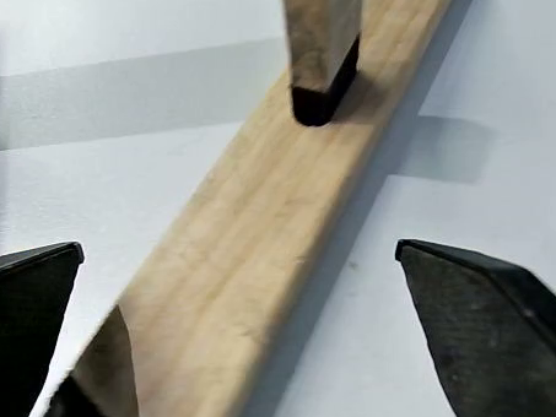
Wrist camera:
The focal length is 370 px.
Q: Seen from the camera, which is farther off, the spot at x=284, y=137 or the spot at x=494, y=153?
1. the spot at x=494, y=153
2. the spot at x=284, y=137
A: 1
Q: Let me know the depth of the spot at x=511, y=135.
1. 0.032m
2. 0.088m
3. 0.053m
4. 0.146m
A: 4
Q: How far does the camera sit from the spot at x=533, y=292?
1. 0.095m
2. 0.140m
3. 0.044m
4. 0.065m
A: 4
Q: Of the two, the spot at x=387, y=185 and the spot at x=168, y=70, which is closest to the camera?
1. the spot at x=168, y=70
2. the spot at x=387, y=185
A: 2
Q: How far away does the spot at x=408, y=231 sit from the point where this was shot?
1. 0.125m
2. 0.197m
A: 1
